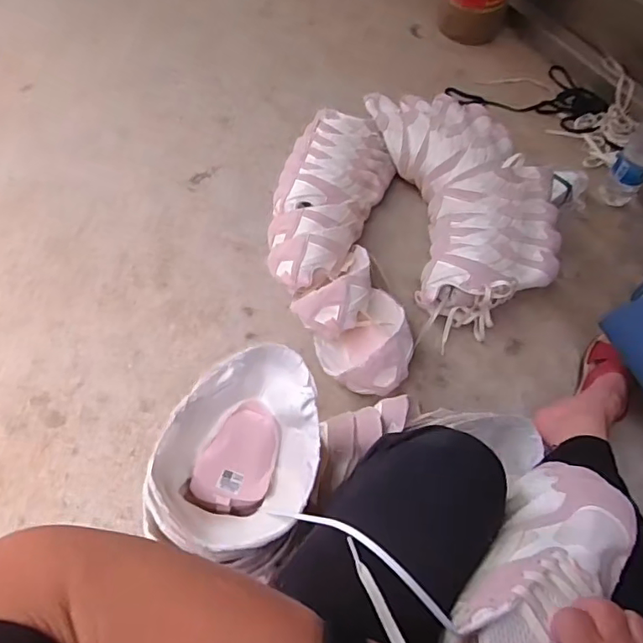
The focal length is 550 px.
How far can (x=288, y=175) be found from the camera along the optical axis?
1.012m

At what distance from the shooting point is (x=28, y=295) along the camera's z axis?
3.322ft

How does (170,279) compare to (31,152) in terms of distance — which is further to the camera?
(31,152)

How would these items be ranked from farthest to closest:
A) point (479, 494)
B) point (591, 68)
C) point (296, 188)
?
point (591, 68)
point (296, 188)
point (479, 494)

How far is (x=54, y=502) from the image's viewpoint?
33.39 inches

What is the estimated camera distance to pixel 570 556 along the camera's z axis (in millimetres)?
441

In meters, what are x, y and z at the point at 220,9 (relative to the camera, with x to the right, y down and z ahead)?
(-0.248, -0.764, 1.353)

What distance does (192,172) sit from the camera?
1163mm

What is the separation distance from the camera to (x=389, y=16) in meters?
1.417

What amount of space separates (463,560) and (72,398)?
0.713m

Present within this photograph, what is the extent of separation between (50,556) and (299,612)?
0.111m

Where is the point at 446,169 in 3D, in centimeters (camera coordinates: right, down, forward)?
(22.8, -27.9, 101.1)

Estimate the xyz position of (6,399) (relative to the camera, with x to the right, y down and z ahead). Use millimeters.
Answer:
(-528, 131, 925)

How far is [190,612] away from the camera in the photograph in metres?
0.226

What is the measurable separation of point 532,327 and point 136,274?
0.724 meters

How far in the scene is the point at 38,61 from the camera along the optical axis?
1.337 meters

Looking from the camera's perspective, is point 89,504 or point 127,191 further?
point 127,191

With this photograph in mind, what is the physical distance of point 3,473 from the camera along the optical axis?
0.870 m

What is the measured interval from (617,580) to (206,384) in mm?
408

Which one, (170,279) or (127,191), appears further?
(127,191)

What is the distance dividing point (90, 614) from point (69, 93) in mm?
1333

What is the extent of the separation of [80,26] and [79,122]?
33.4cm

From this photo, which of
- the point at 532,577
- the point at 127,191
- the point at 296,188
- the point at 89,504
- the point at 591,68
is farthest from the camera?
the point at 591,68
